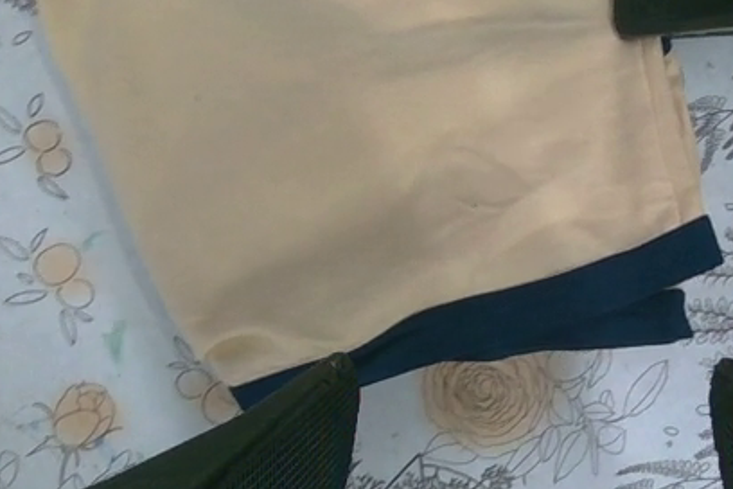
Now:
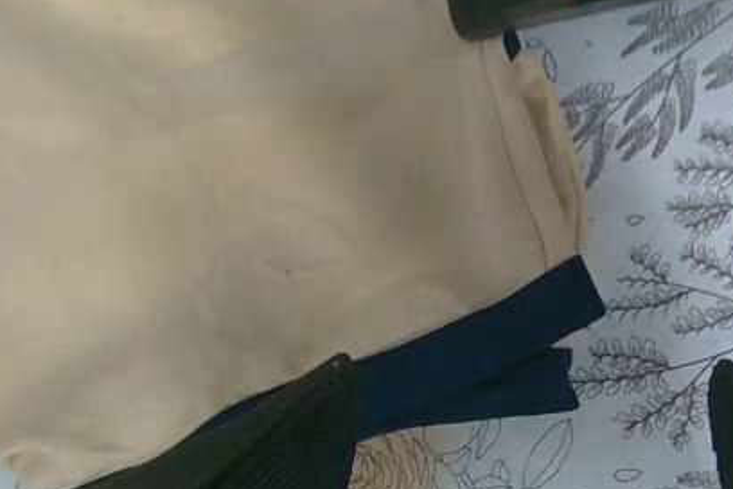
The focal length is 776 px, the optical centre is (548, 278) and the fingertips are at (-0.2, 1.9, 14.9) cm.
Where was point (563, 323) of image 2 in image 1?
[685, 269]
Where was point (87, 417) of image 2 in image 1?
[302, 309]
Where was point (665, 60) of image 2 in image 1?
out of view
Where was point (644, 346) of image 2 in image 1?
[729, 306]
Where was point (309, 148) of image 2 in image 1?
[489, 110]
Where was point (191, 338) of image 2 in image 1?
[385, 254]
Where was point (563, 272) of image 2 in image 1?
[692, 227]
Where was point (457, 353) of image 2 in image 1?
[597, 287]
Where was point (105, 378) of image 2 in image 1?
[310, 280]
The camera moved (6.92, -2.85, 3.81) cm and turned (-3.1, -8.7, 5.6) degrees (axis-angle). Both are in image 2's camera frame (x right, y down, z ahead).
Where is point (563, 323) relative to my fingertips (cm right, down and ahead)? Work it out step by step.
Same point in image 1: (685, 269)
Lens distortion: small
Without the rotation = (685, 269) rotated by (3.1, 8.7, -5.6) degrees = (807, 206)
Shift in x = 807 − 563 = 244 px
Pixels from centre = 807 − 548 = 259 px
Depth = (focal length × move right − pixels from centre × move ahead) / shift = (776 × 6.92 − 259 × 3.81) / 244 = (5369.92 − 986.79) / 244 = 4383.13 / 244 = 18.0 cm
Right of the camera = (x − centre x) × depth / focal length = (563 − 548) × 18.0 / 776 = 0.3 cm
Down from the camera = (y − centre y) × depth / focal length = (323 − 278) × 18.0 / 776 = 1.0 cm
From the fingertips = (right, down, depth) − fingertips = (0.3, 1.0, 18.0) − (-0.2, 1.9, 14.9) = (0.5, -0.9, 3.1) cm
If I closed now, would that point be between the fingertips? no
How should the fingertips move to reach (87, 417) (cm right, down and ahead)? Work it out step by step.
Same point in image 1: (302, 309)
Lens distortion: small
Without the rotation = (302, 309) rotated by (3.1, 8.7, -5.6) degrees = (429, 284)
Shift in x = 429 − 87 = 342 px
Pixels from centre = 429 − 548 = -119 px
Depth = (focal length × move right − pixels from centre × move ahead) / shift = (776 × 6.92 − (-119) × 3.81) / 342 = (5369.92 − (-453.39)) / 342 = 5823.31 / 342 = 17.0 cm
Right of the camera = (x − centre x) × depth / focal length = (87 − 548) × 17.0 / 776 = -10.1 cm
Down from the camera = (y − centre y) × depth / focal length = (417 − 278) × 17.0 / 776 = 3.0 cm
From the fingertips = (right, down, depth) − fingertips = (-10.1, 3.0, 17.0) − (-0.2, 1.9, 14.9) = (-9.9, 1.1, 2.1) cm
If I closed now, would that point be between the fingertips? no
